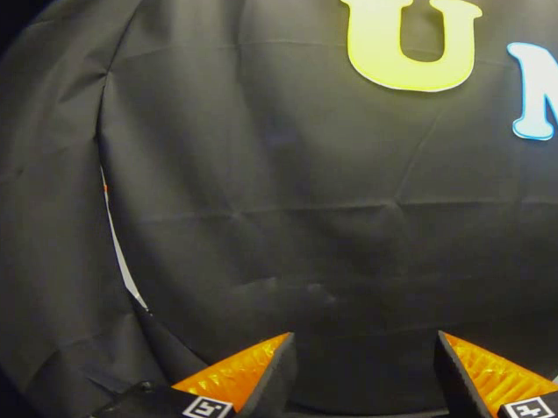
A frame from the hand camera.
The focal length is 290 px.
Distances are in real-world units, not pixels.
The direct distance between the spot at (411, 377) and the spot at (346, 301) works out to 15.8 in.
Relative to the camera, the spot at (557, 128) sits at a depth of 16.0 in.
The camera's distance to the spot at (517, 80) comes out to 16.4 in.
